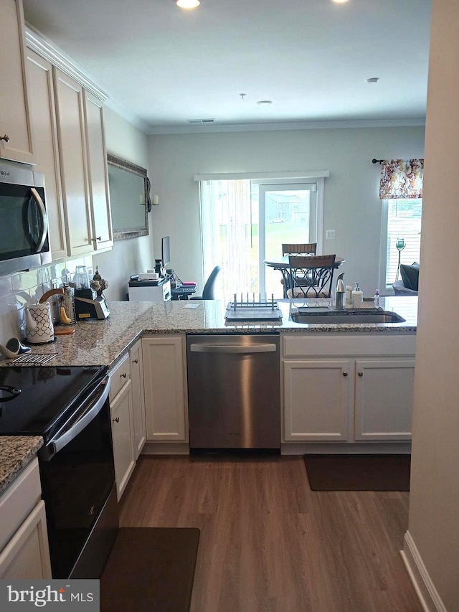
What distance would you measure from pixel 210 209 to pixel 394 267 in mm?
2620

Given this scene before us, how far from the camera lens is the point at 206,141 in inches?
240

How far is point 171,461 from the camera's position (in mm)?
2844

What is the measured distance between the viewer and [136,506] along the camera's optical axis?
7.88 feet

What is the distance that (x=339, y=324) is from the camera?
2.73 m

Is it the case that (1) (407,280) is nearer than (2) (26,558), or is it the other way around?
(2) (26,558)

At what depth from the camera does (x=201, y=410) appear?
281 centimetres

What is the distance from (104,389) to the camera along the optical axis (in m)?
1.89

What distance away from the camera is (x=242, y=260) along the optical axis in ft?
21.0

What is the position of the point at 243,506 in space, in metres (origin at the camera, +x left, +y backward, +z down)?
(-0.07, -2.40, 1.04)

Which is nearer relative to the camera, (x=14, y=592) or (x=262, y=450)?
(x=14, y=592)

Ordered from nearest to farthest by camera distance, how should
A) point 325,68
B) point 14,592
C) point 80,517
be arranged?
1. point 14,592
2. point 80,517
3. point 325,68

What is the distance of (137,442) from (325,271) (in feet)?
7.98

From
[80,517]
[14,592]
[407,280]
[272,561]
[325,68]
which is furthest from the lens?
[407,280]

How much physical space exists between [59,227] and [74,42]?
1483 millimetres

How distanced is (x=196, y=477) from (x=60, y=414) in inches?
54.3

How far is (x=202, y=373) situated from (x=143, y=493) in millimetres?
730

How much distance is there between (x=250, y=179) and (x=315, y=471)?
14.3ft

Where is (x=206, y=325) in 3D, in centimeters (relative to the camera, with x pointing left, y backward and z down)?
(14, -279, 12)

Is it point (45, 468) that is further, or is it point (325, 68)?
point (325, 68)

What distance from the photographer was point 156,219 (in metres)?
6.27

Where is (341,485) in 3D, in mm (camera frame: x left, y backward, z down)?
(-618, -2559, 988)

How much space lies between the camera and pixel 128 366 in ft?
8.00
